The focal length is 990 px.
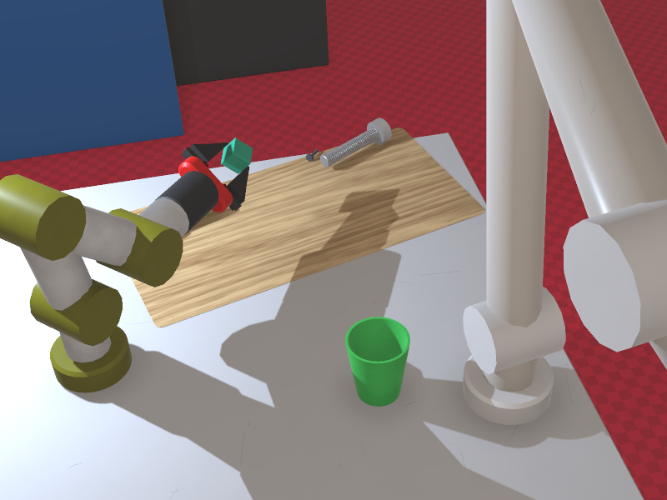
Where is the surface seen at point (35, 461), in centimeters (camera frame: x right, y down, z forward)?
(-33.0, 23.4, 109.4)

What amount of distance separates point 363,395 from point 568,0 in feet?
1.859

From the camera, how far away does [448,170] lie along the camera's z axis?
4.850 ft

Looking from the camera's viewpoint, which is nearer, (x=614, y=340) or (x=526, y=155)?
(x=614, y=340)

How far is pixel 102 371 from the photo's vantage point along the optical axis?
1.150m

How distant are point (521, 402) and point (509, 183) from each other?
0.274 metres

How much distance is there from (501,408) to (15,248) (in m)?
0.716

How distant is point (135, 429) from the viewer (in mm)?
1123

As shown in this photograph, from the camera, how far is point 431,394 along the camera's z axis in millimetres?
1144

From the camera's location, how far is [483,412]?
1.103 meters

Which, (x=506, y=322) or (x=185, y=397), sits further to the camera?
(x=185, y=397)

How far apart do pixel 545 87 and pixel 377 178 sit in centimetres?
79.3

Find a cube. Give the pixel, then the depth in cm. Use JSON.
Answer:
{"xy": [237, 156], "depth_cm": 130.1}

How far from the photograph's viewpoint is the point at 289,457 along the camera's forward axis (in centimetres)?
108.3

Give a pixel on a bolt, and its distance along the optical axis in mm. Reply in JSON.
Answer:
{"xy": [373, 135], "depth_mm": 1514}

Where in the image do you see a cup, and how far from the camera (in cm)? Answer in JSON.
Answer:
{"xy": [378, 347], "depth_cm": 114.6}

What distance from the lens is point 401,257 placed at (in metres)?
1.332

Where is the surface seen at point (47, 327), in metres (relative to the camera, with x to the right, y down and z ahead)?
(-0.364, 0.098, 1.257)

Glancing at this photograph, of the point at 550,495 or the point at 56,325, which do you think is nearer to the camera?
the point at 550,495

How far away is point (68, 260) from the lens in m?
1.058
